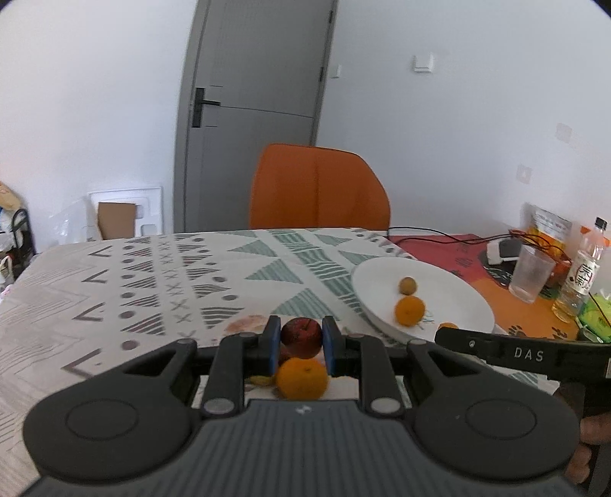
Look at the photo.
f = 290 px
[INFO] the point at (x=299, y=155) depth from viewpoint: 0.828 m
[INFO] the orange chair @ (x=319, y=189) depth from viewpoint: 0.877 m
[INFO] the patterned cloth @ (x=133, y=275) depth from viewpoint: 0.343 m
